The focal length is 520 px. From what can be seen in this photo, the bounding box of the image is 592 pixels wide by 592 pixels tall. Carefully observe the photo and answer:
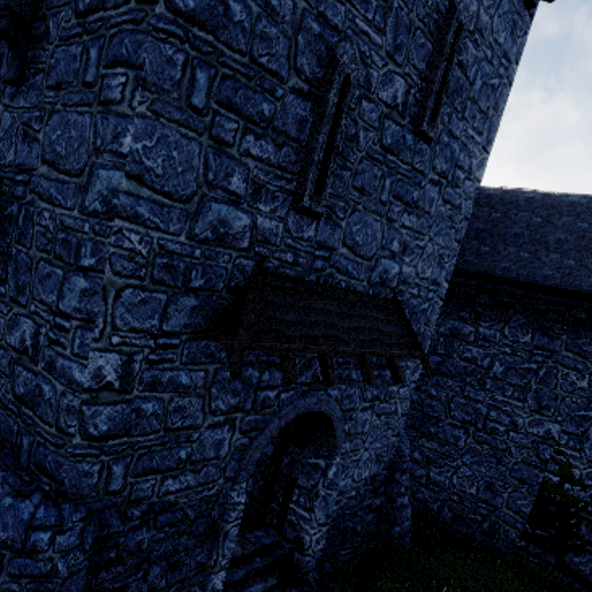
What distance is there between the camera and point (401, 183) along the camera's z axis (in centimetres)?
1041

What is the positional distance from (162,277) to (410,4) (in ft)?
20.4

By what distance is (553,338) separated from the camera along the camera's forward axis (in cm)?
1611

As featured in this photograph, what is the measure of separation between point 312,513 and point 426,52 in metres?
9.18

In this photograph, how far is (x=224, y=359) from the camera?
760cm

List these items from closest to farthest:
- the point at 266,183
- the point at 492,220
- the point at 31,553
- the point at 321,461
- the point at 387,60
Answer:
the point at 31,553
the point at 266,183
the point at 387,60
the point at 321,461
the point at 492,220

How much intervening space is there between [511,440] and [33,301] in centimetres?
1461

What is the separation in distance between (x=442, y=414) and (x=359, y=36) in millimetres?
12676

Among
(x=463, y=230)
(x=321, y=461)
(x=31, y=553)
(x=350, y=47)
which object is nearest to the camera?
(x=31, y=553)

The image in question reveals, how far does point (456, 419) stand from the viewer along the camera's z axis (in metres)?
17.3

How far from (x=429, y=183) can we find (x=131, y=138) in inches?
279

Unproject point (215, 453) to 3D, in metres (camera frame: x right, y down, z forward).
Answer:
(-1.28, 2.53, 7.94)

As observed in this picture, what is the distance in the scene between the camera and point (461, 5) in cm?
1022

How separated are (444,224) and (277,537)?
26.1ft

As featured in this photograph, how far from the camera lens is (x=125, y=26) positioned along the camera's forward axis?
19.1ft

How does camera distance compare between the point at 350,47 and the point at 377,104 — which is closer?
the point at 350,47

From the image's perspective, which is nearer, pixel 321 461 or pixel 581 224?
pixel 321 461

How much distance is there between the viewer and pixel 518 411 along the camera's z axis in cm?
1634

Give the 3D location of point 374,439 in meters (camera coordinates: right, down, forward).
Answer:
(1.83, 3.45, 12.40)

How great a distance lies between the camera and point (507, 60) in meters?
12.6

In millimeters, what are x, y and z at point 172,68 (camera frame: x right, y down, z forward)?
(-1392, -2471, 5880)

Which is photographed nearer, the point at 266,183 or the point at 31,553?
the point at 31,553

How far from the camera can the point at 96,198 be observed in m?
5.87
